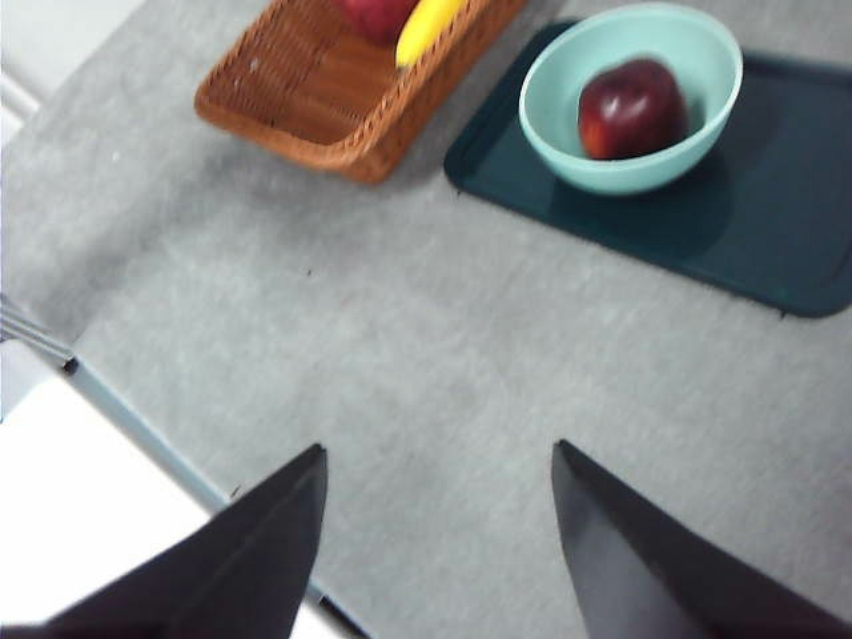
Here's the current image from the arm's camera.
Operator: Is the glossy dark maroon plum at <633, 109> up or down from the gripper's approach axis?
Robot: up
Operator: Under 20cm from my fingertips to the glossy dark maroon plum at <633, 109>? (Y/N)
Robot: N
